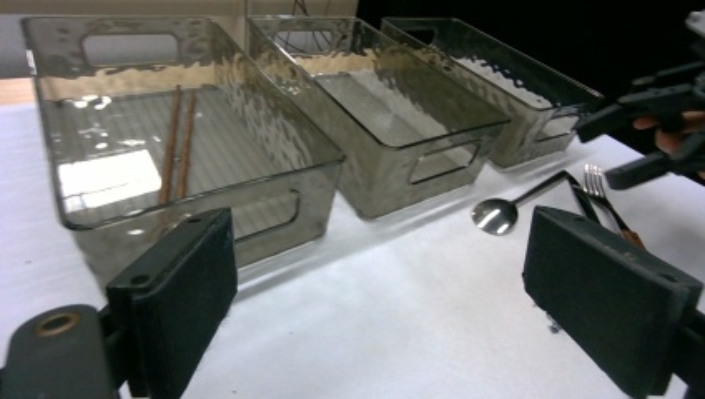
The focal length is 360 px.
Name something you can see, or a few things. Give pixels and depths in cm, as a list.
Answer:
- steel fork (599, 188): 41.3 cm

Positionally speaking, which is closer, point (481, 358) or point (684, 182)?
point (481, 358)

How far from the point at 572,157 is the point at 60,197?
0.522 meters

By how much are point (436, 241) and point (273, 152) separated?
0.165 metres

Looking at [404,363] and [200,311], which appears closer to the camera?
[200,311]

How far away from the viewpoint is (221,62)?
1.232 feet

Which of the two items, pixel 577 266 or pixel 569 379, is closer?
pixel 577 266

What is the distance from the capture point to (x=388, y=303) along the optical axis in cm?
25.0

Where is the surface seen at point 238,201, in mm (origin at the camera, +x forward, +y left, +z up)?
(202, 64, -1)

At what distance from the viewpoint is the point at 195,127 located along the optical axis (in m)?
0.351

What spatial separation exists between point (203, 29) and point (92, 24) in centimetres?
9.6

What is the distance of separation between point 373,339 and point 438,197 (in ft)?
0.549

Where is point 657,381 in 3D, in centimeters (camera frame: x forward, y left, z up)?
(6.5, -5.6, -3.3)

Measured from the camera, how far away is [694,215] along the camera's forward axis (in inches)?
16.50

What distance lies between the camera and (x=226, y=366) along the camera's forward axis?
0.652ft

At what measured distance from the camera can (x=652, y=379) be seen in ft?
0.215

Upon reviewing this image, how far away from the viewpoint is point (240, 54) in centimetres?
33.1

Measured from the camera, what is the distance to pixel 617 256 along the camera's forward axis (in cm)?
7.1
